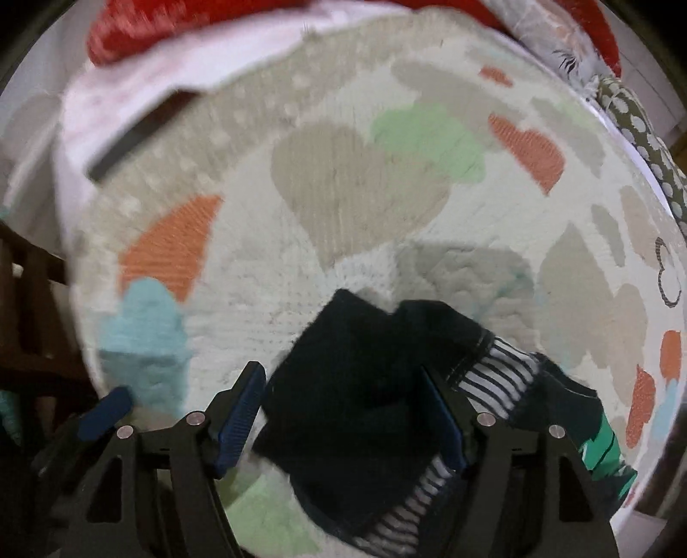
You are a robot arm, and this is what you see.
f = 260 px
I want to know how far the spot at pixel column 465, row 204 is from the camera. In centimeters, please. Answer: 15.7cm
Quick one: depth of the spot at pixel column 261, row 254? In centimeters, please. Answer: 15.1cm
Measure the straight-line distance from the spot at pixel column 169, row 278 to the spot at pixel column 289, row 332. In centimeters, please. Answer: 8.8cm
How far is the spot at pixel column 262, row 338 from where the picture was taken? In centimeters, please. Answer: 14.1cm
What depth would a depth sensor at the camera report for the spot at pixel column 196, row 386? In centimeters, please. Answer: 13.6cm
